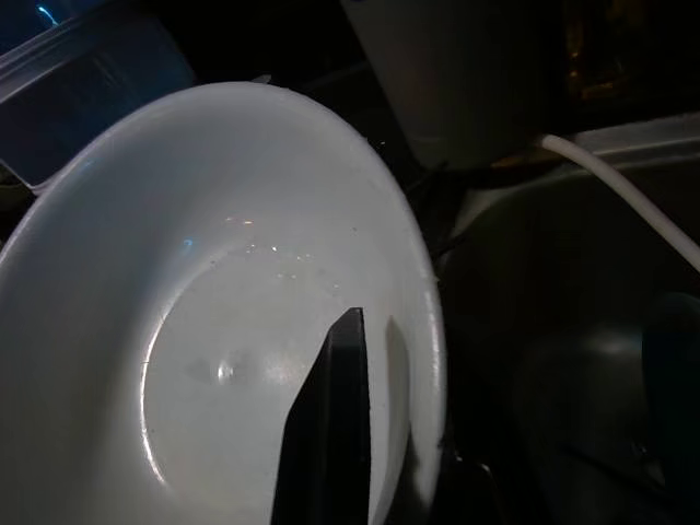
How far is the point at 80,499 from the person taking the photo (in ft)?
0.421

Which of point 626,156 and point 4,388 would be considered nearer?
point 4,388

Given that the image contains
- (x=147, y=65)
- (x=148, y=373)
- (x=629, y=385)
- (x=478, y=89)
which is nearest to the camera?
(x=148, y=373)

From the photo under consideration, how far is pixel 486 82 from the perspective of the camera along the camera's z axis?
28.3 centimetres

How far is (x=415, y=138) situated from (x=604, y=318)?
0.733 feet

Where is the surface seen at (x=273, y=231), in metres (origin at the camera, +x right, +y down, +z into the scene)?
(-0.024, -0.007, 0.138)

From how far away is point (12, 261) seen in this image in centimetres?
12.7

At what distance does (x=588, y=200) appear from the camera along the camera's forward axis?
31.4cm

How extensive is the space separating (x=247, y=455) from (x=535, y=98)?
285mm

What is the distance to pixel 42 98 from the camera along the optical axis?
1.409ft

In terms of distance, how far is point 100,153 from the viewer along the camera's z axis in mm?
127

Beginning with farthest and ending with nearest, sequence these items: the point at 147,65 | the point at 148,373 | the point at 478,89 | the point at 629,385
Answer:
the point at 147,65, the point at 629,385, the point at 478,89, the point at 148,373

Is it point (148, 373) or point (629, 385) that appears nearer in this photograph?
point (148, 373)

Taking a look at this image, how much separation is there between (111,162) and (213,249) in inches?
1.58

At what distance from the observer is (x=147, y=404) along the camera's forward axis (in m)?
0.143

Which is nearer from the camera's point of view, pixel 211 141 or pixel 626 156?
pixel 211 141

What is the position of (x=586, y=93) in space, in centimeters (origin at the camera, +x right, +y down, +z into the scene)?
(16.9, -11.5, 31.7)

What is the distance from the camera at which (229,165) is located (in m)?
0.129

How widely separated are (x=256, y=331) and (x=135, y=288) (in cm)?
4.9

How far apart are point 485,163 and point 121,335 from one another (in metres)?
0.261

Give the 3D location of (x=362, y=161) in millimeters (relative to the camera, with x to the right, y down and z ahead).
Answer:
(2, -18, 86)

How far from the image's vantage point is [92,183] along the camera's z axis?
0.428ft

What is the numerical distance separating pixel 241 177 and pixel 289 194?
0.016 m
